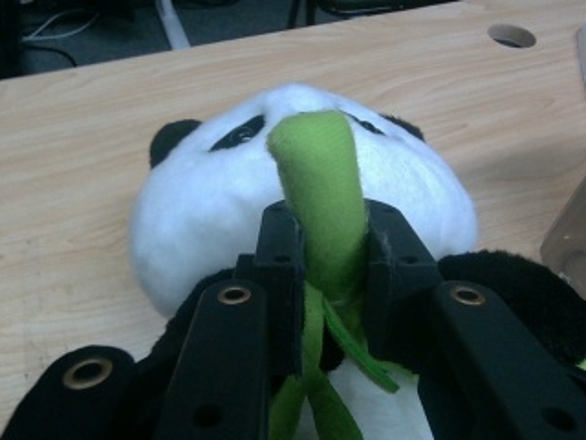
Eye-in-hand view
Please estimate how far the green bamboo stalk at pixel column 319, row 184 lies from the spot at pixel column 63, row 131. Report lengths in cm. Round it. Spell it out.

thirty centimetres

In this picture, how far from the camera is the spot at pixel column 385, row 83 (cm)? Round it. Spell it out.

thirty-six centimetres

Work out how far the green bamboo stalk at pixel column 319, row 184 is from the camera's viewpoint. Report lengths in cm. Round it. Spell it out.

eight centimetres

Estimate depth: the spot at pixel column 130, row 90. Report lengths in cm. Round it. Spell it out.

thirty-five centimetres

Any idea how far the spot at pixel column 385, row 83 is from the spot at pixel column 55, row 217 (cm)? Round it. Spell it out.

twenty-nine centimetres

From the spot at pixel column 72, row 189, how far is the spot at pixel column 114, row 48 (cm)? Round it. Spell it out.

one hundred fifty-two centimetres

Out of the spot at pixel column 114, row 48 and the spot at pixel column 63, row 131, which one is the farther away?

the spot at pixel column 114, row 48

